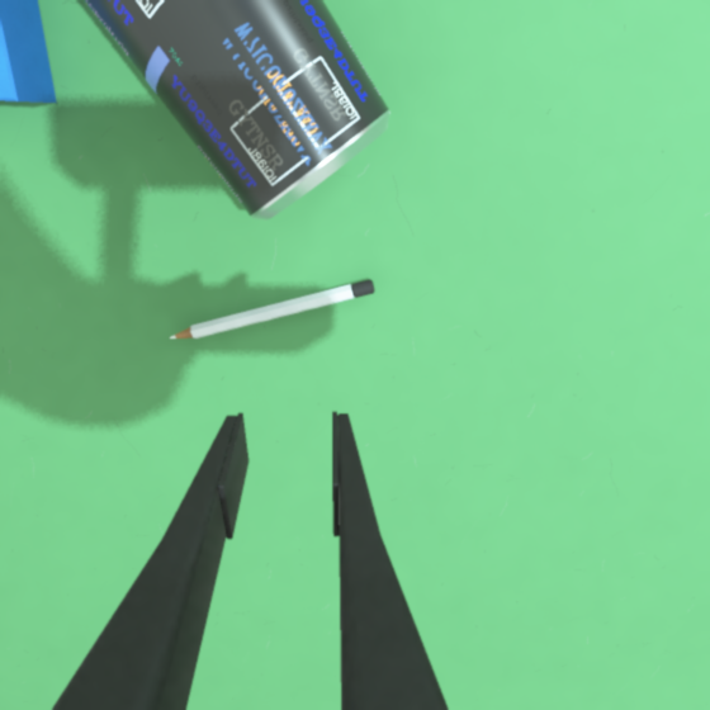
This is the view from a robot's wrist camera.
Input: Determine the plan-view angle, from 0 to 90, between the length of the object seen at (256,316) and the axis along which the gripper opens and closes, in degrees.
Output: 16°
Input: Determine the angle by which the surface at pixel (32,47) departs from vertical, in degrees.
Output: 0°
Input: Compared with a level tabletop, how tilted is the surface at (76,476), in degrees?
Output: 0°
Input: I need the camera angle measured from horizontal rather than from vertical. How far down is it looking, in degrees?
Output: 65°
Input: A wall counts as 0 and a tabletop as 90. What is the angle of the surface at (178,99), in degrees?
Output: 45°
